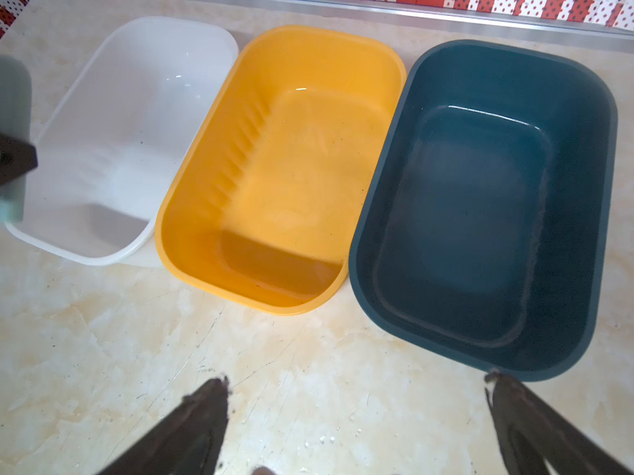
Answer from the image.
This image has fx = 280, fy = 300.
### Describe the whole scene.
Three rounded rectangular plastic bins, one white, one yellow and one dark teal, sit side by side on a pale, marbled surface. Dark gripper fingers show at the bottom edge, and a pale green object with a dark part is partly visible at the left edge. A red and white patterned material shows along the top.

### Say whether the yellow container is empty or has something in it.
The yellow container is empty.

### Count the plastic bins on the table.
Three bins.

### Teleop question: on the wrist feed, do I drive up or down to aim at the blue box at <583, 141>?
I'd say up.

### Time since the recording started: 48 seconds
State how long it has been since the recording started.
48 seconds

